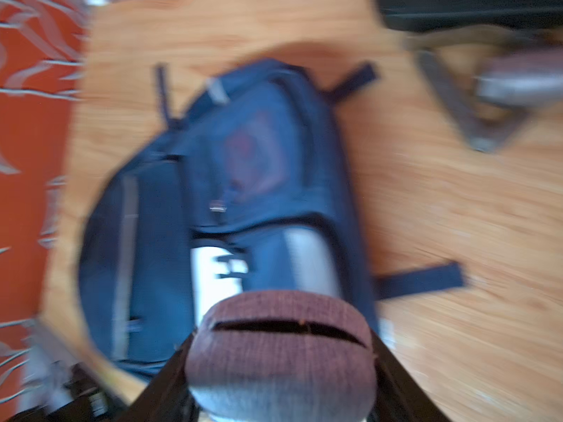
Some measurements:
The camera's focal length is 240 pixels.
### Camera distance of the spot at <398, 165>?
26.3 cm

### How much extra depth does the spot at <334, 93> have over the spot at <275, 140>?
4.7 cm

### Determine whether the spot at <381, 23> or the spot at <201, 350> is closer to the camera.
the spot at <201, 350>

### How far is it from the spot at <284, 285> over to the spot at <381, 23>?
29.8 cm

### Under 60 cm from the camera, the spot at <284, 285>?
yes

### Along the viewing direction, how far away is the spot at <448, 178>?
24.3 cm

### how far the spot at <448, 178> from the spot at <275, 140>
18.4 cm

